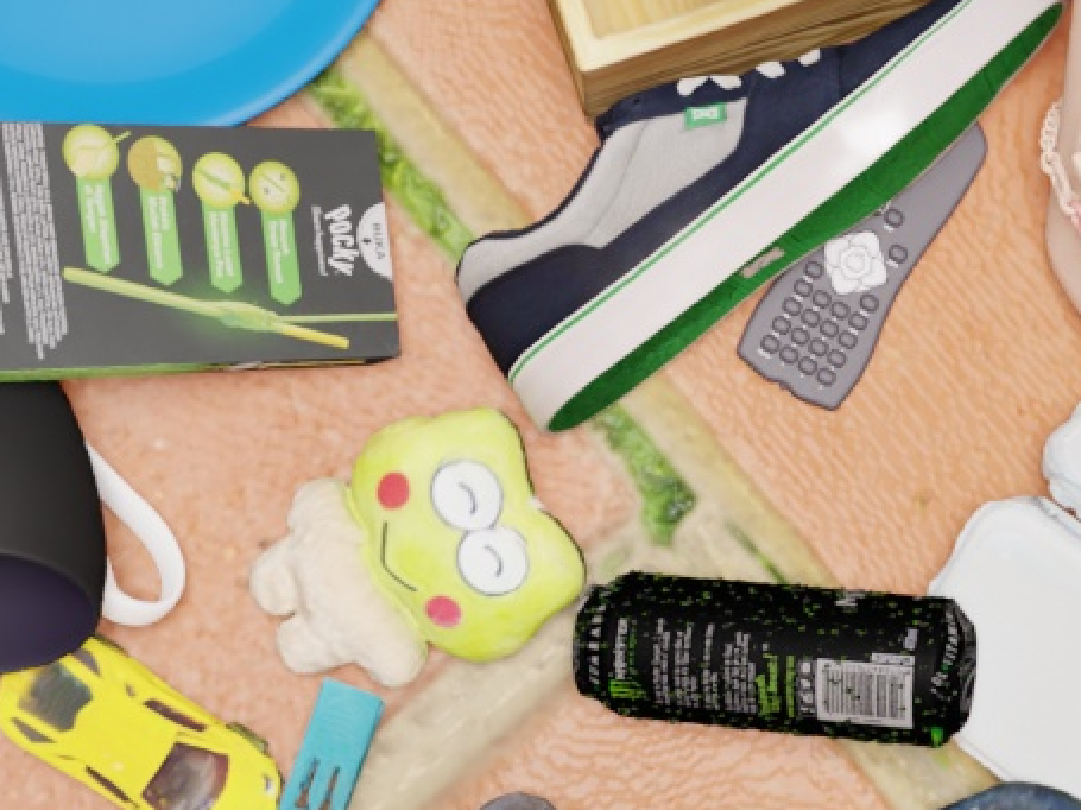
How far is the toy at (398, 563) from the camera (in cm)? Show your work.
Opposite edges: (282, 662), (556, 518)
Physical size ≈ 11.0 cm
Size in the image = √((556 - 282)² + (662 - 518)²) = 310 px
Focal length ≈ 2180 px
Distance = focal length · physical size / size in the image = 2180 · 11.0 / 310 = 77.4 cm
